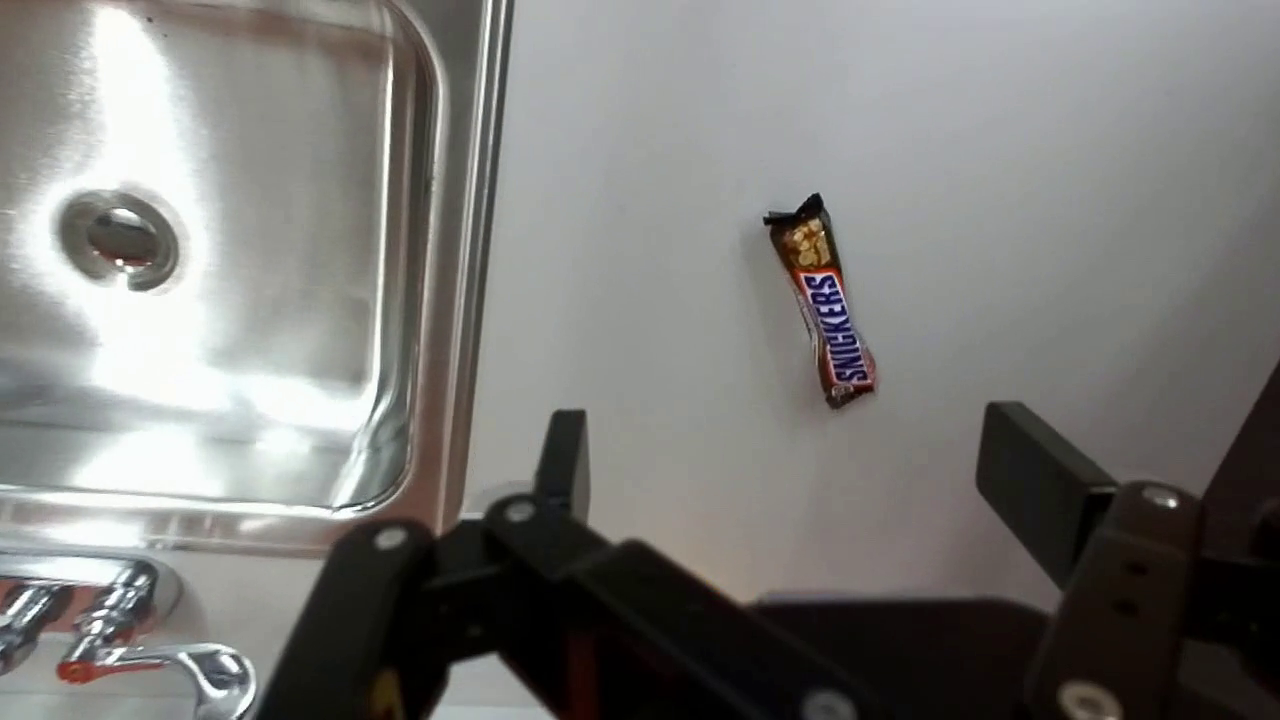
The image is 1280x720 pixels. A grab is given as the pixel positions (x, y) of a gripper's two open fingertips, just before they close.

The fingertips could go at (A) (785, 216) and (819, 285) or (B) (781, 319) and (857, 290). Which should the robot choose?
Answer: B

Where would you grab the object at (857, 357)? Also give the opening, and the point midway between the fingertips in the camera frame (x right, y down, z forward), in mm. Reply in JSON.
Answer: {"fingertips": [[784, 319], [855, 288]], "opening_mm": 44, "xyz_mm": [100, -28, 422]}

